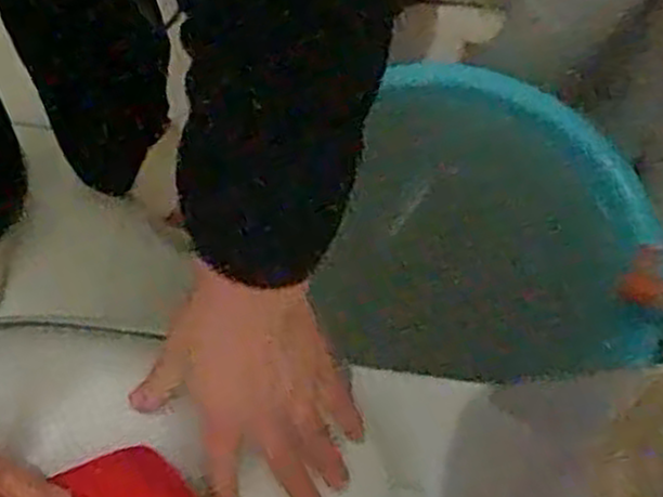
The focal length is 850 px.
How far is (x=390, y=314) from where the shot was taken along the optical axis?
0.629 m

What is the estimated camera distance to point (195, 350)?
18.43 inches

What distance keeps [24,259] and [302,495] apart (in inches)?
24.25

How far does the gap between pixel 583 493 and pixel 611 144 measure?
494 millimetres

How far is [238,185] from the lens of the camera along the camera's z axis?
413mm

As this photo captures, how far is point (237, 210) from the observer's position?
0.413 m

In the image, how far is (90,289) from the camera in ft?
3.357

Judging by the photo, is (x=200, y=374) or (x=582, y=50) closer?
(x=200, y=374)

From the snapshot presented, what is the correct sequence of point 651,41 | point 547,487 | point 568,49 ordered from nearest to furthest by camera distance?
point 547,487 → point 651,41 → point 568,49

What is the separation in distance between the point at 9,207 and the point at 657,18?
27.83 inches

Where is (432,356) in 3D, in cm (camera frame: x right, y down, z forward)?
(7.0, 7.8, 61.4)

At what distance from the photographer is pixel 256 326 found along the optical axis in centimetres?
46.0

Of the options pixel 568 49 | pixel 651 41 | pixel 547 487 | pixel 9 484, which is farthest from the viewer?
pixel 568 49

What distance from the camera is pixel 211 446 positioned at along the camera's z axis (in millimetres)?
491

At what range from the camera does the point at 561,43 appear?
3.233ft

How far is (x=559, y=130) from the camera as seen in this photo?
3.181 ft

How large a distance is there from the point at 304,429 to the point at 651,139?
571 millimetres

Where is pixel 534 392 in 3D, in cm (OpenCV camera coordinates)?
(13.4, 9.8, 58.7)

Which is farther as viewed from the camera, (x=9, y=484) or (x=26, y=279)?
(x=26, y=279)

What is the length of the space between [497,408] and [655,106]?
1.474 ft

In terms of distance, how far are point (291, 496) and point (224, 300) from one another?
0.140 metres

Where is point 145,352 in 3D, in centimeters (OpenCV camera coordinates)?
(-12.7, 7.1, 56.6)

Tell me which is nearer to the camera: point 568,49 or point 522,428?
point 522,428
